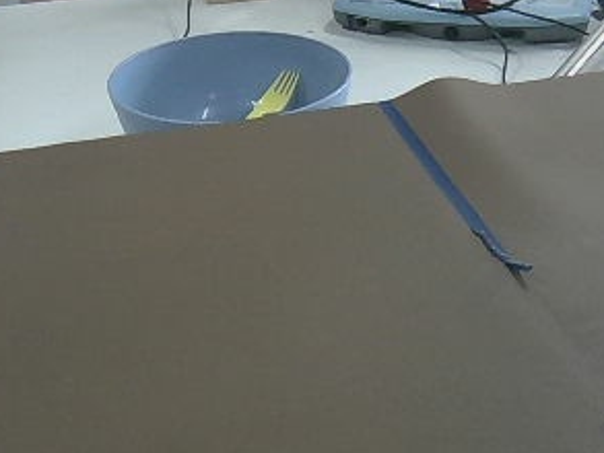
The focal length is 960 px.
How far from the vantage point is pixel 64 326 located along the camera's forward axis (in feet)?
1.614

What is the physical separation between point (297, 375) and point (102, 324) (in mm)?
111

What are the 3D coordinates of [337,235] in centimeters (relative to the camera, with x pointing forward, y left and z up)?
(55.6, -2.0, -0.6)

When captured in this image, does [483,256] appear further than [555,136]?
No

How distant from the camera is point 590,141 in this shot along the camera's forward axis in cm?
64.3

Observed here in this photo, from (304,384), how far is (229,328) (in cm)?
5.9

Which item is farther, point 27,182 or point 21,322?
point 27,182

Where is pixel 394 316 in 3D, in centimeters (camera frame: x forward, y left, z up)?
(48.5, -4.7, -4.6)

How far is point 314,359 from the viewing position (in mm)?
458

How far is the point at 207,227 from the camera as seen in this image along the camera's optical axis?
570mm

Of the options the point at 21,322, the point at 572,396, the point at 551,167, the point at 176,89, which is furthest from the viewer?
the point at 176,89

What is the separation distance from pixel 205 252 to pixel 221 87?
1.138ft

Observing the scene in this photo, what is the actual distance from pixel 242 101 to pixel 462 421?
1.655ft

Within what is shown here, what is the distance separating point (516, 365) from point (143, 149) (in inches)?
12.75

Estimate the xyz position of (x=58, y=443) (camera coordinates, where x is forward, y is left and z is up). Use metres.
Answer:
(0.416, 0.106, -0.095)

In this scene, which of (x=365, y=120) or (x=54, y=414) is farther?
(x=365, y=120)

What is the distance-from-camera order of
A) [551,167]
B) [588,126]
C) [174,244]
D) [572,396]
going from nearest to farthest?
[572,396]
[174,244]
[551,167]
[588,126]

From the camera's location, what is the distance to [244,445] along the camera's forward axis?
0.409m

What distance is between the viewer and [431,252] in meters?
0.535

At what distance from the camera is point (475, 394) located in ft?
1.407

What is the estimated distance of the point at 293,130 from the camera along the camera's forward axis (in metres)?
0.678

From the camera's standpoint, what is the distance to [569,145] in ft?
2.096

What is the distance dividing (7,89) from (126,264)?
56.9cm
